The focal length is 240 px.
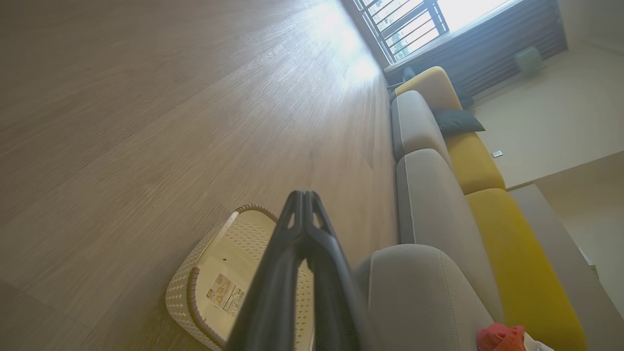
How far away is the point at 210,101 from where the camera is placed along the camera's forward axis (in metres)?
0.701

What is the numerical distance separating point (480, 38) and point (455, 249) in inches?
127.23

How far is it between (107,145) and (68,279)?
0.244 m

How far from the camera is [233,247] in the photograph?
54.0 cm

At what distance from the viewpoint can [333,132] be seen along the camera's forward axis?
1.280 meters

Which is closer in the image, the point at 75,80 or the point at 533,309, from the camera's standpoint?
the point at 75,80

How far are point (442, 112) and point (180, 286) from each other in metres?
3.018

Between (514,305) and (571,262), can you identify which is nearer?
(514,305)

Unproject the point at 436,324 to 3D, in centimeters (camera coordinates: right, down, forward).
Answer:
(30.9, 37.8, 56.4)

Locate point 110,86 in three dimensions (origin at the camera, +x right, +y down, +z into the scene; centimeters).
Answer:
(-42.9, -17.8, 49.9)

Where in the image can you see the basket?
(195, 287)

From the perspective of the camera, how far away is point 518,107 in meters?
2.727

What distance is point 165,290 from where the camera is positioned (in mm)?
428

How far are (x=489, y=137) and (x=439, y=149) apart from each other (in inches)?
50.43

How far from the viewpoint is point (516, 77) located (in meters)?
3.132

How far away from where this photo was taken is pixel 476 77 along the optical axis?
326.8 cm

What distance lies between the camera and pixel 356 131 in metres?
1.573

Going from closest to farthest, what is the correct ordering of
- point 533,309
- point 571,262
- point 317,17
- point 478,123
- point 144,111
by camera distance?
point 144,111, point 533,309, point 571,262, point 317,17, point 478,123
